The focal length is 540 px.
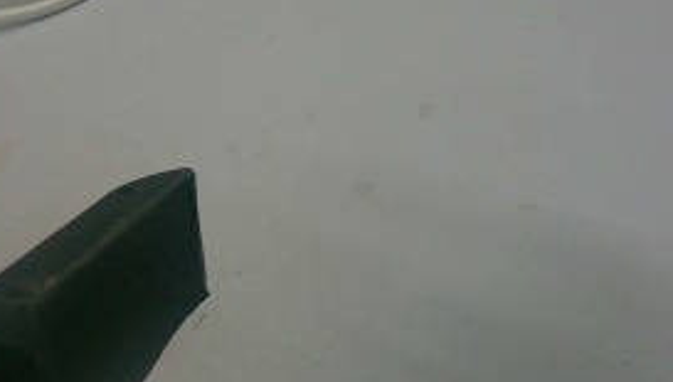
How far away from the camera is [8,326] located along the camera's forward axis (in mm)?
62

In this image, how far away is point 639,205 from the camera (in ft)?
0.545

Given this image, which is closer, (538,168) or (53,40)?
(538,168)

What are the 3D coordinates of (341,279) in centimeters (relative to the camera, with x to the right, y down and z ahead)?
(0.2, 2.9, 17.8)

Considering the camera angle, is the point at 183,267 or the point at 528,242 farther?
the point at 528,242

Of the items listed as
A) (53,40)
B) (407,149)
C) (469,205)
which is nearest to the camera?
(469,205)

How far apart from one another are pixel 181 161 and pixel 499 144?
0.127m

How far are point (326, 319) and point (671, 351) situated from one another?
0.329 feet

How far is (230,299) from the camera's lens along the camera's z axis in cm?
18.4

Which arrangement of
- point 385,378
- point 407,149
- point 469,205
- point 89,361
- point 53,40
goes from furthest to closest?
point 53,40, point 407,149, point 469,205, point 385,378, point 89,361

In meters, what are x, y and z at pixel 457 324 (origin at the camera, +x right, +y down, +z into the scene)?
(0.037, 0.040, 0.160)

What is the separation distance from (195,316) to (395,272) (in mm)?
66

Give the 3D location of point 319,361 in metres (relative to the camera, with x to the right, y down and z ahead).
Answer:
(-0.004, 0.050, 0.165)

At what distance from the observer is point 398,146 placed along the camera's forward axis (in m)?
0.204

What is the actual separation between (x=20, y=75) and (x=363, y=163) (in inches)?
7.60

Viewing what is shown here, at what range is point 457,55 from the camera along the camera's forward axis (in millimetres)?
225

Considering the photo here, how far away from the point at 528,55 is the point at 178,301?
0.593 ft

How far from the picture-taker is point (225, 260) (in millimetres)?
193

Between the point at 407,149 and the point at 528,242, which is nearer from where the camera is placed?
the point at 528,242

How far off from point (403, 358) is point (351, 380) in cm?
1.6

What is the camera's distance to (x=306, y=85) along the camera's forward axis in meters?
0.235

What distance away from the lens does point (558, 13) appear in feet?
0.742

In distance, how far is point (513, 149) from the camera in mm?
191
